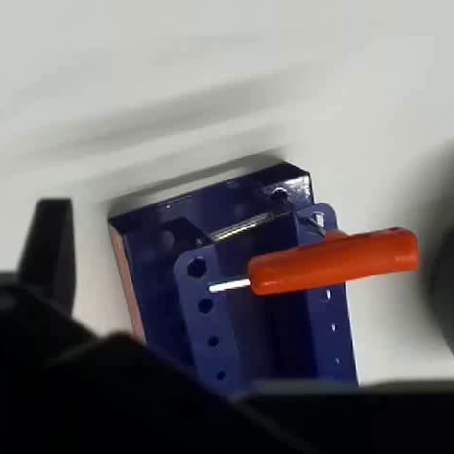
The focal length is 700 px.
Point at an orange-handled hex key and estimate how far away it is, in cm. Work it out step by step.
Position in the image: (317, 265)
Opposite edges: (247, 273), (416, 242)
Apparent size = sqrt((416 - 247)^2 + (273 - 242)^2) = 172 px
Actual size ≈ 9.1 cm
Distance = focal length * actual size / apparent size = 700 * 9.1 / 172 = 37.0 cm
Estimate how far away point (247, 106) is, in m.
0.41
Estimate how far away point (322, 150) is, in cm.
43.0
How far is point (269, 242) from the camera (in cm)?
41.8
